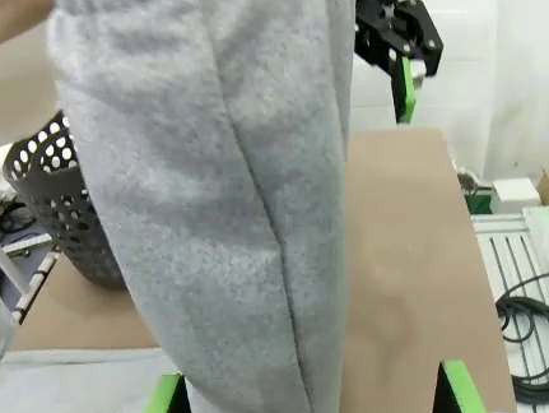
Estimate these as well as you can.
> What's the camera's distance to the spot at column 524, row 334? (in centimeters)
Roughly 57.9 centimeters.
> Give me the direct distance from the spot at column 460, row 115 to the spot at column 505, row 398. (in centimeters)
Roughly 143.8 centimeters.
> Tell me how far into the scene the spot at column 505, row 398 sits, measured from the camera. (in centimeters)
Roughly 38.1 centimeters.
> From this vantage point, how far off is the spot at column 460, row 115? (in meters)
Roughly 1.628 meters.
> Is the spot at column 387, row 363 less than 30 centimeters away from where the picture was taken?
No.
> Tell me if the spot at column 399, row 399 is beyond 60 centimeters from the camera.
No.
